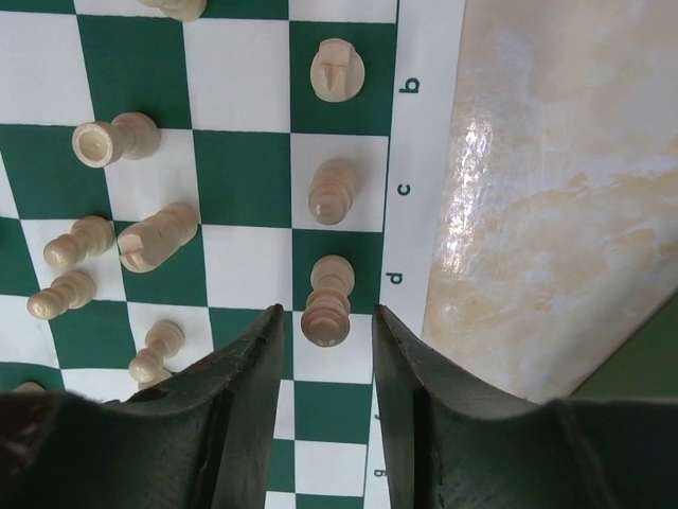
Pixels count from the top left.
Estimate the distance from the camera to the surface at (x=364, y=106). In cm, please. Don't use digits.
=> fifteen centimetres
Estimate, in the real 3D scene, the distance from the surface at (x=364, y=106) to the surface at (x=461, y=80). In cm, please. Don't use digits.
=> four centimetres
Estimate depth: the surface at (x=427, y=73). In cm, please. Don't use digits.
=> fourteen centimetres
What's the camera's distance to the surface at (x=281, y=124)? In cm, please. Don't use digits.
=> fifteen centimetres
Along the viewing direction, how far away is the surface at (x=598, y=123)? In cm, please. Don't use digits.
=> fifteen centimetres
